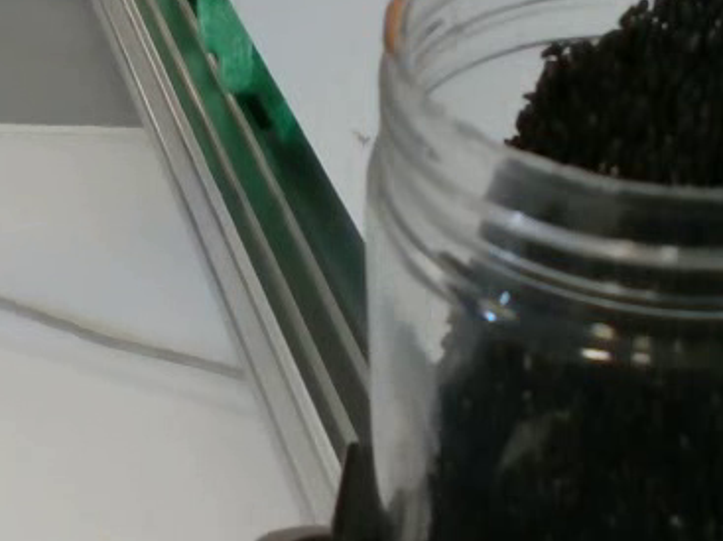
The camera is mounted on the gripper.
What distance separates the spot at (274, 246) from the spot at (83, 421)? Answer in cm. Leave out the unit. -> 16.8
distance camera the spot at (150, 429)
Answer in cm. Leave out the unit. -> 75.3
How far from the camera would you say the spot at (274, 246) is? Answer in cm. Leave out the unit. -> 79.0
